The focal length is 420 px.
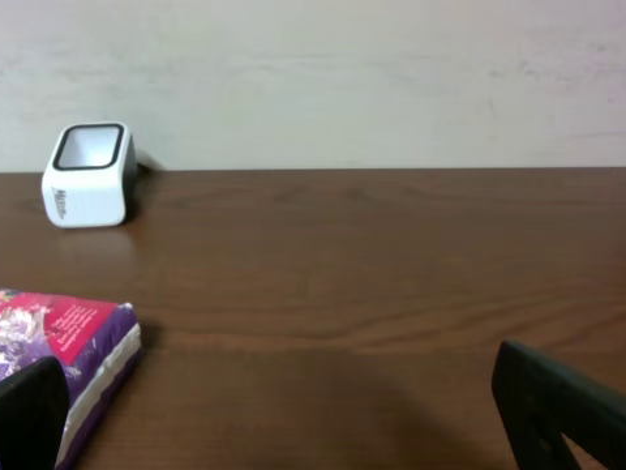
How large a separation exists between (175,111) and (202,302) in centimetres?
31.3

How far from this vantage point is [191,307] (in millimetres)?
354

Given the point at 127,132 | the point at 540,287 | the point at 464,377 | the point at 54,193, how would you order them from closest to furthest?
1. the point at 464,377
2. the point at 540,287
3. the point at 54,193
4. the point at 127,132

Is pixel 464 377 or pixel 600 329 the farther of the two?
pixel 600 329

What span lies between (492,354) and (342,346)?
10.9 centimetres

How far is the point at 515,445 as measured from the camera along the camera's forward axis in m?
0.093

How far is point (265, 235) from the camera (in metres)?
0.457

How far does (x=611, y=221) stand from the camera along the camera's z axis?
504mm

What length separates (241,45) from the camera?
20.56 inches

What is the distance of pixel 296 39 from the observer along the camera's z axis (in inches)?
20.62

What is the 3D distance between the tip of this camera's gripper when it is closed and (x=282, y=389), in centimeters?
20.6

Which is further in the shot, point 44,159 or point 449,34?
point 44,159

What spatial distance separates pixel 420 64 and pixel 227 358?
43.9 centimetres

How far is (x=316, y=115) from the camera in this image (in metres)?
0.574

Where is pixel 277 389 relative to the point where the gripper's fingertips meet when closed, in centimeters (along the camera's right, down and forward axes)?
(-1.5, 7.1, 19.3)

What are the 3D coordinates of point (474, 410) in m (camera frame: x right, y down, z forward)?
(0.103, 0.113, 0.283)

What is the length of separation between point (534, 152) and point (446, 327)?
1.278 ft

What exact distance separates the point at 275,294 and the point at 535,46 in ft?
1.492

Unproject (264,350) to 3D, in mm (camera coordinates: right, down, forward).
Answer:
(-37, 87, 316)

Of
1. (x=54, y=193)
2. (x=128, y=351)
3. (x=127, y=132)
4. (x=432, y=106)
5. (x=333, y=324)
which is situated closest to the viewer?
(x=128, y=351)

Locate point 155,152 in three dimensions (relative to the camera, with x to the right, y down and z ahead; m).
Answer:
(-0.225, -0.118, 0.584)

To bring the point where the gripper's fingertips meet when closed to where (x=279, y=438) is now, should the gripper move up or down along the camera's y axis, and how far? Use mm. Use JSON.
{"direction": "down", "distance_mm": 89}

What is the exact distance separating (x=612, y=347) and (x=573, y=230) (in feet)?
0.597

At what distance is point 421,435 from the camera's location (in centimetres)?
26.5

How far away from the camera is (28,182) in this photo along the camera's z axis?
1.822 feet

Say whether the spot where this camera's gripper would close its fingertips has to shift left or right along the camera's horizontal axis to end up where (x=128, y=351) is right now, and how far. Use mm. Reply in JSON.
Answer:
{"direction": "left", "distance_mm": 115}

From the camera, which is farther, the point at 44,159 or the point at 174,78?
the point at 44,159
